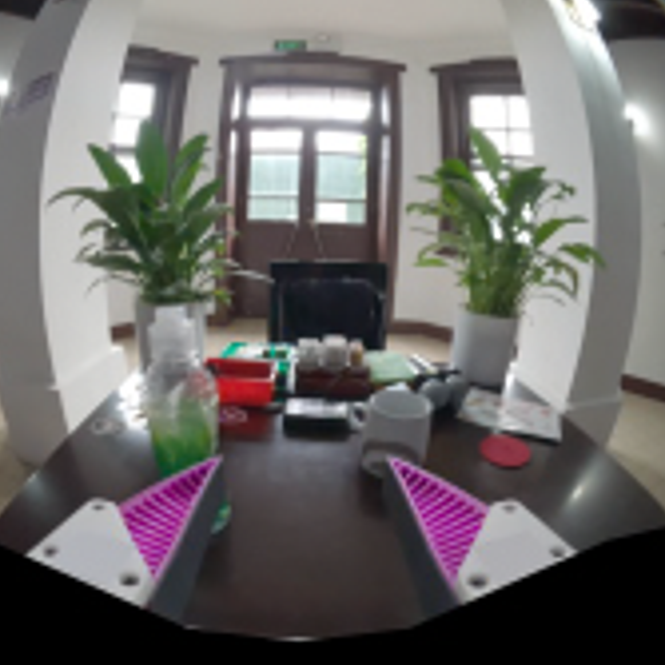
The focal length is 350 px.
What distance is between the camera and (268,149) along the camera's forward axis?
11.344 ft

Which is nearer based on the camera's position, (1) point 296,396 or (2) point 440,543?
(2) point 440,543

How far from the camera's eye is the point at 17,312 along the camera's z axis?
3.096 feet

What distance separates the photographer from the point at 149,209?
1.946 feet

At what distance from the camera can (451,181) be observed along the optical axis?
62.9 centimetres

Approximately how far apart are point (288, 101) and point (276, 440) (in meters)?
3.943

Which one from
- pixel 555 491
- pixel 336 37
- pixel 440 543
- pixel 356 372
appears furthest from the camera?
pixel 336 37

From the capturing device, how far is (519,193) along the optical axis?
600mm

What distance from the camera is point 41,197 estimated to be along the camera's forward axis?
0.835m

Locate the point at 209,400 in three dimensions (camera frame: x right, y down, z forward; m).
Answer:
(-0.094, 0.052, 0.251)

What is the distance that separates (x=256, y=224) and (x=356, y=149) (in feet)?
4.663

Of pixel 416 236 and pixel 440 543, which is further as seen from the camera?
pixel 416 236

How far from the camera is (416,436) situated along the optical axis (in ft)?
1.352

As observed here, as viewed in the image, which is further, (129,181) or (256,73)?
(256,73)

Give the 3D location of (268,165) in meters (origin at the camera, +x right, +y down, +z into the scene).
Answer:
(-0.680, -1.866, 3.519)

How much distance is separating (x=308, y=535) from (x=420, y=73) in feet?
13.692

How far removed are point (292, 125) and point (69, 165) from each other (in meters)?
2.987

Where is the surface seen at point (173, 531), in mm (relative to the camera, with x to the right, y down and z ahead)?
(-47, 62, 86)

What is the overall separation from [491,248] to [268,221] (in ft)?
11.045

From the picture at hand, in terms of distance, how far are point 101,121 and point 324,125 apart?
9.374 feet

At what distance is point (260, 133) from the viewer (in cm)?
339.2

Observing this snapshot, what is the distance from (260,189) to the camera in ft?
11.810

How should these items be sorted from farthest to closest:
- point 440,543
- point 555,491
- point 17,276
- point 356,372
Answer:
point 17,276 → point 356,372 → point 555,491 → point 440,543
